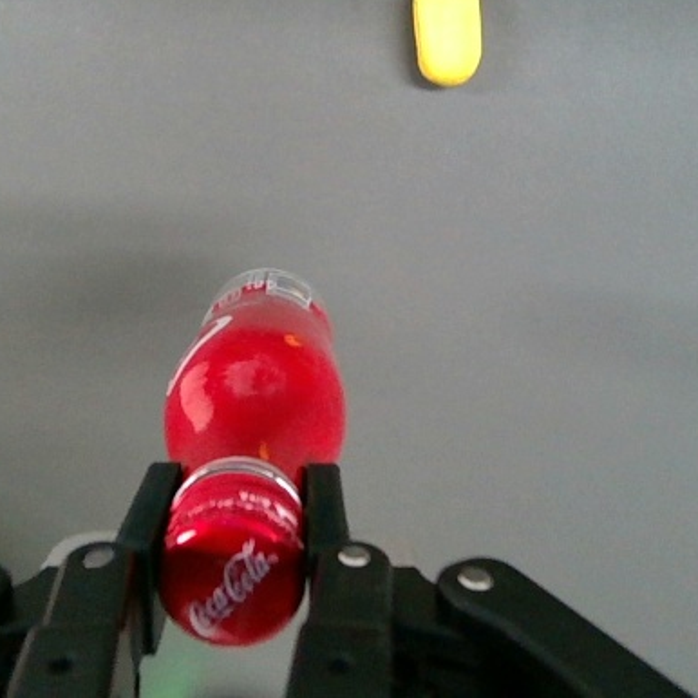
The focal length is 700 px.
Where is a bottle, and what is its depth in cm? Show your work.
Position in the image: (255, 404)
Opposite edges: (169, 455), (336, 459)
Apparent size = sqrt((336 - 169)^2 + (459 - 455)^2) = 167 px
True size ≈ 4.1 cm
Depth = focal length * true size / apparent size = 700 * 4.1 / 167 = 17.2 cm
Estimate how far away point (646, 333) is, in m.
0.562
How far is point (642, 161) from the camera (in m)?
0.524
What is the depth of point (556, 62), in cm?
50.9
